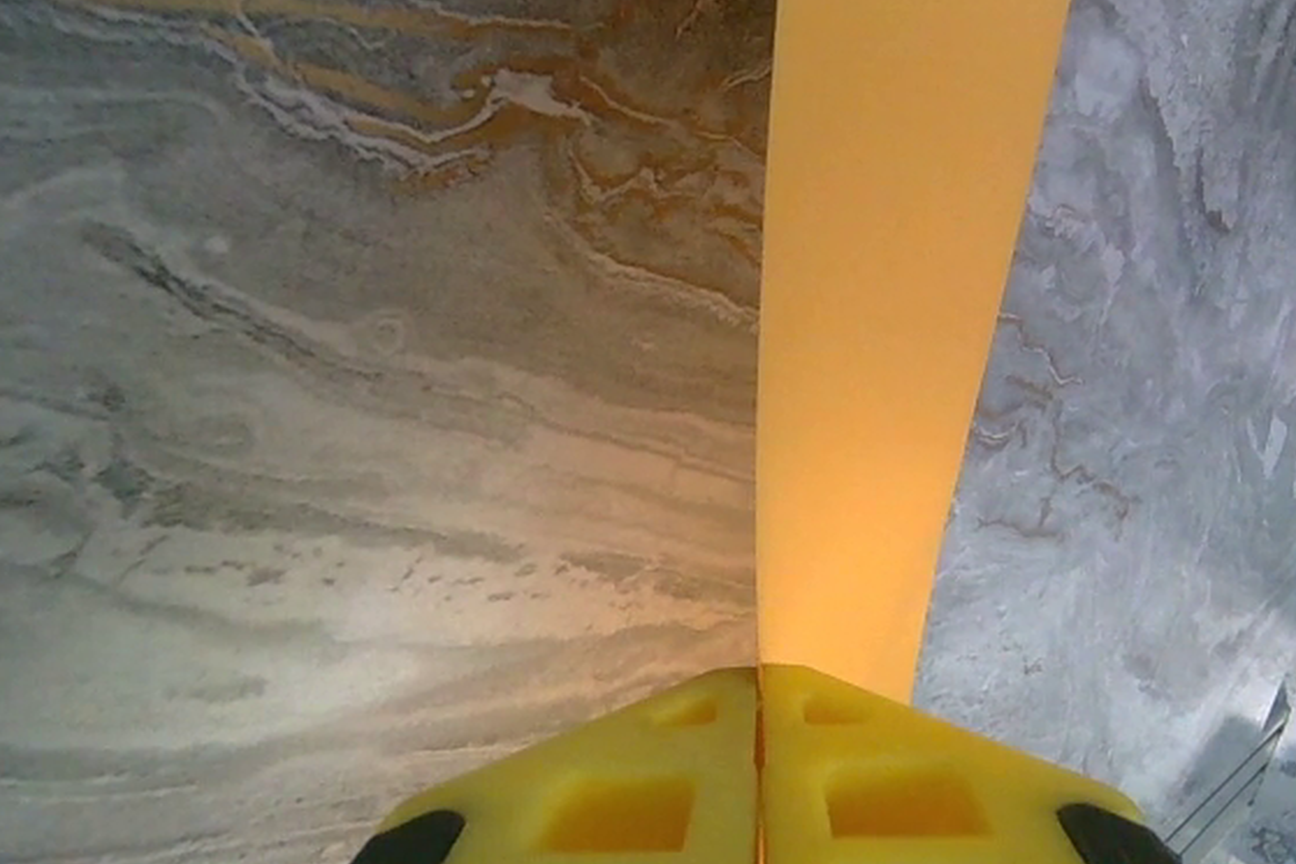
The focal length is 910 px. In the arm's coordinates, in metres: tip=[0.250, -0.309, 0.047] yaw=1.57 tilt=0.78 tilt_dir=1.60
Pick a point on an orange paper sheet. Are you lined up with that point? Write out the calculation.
Orange paper sheet: at (914, 232)
Spot straight below the gripper: (570, 575)
Gap right in the picture: about 0.063 m
Gap up in the picture: about 0.032 m
Picture right, in the arm's axes = (cos(yaw), sin(yaw)) = (cos(1.57), sin(1.57)) = (0.001, 1.000)
Picture up, in the arm's axes = (-sin(yaw), cos(yaw)) = (-1.000, 0.001)
Move = gap right * picture right + gap up * picture up = 0.063 * (0.001, 1.000) + 0.032 * (-1.000, 0.001) = (-0.032, 0.063) m
New position = tip + move = (0.250, -0.309) + (-0.032, 0.063) = (0.218, -0.246) m
Distance to move = sqrt((-0.032)^2 + 0.063^2) = 0.071 m
Lined up (within 0.02 m)? 0.071 >= 0.02, so no
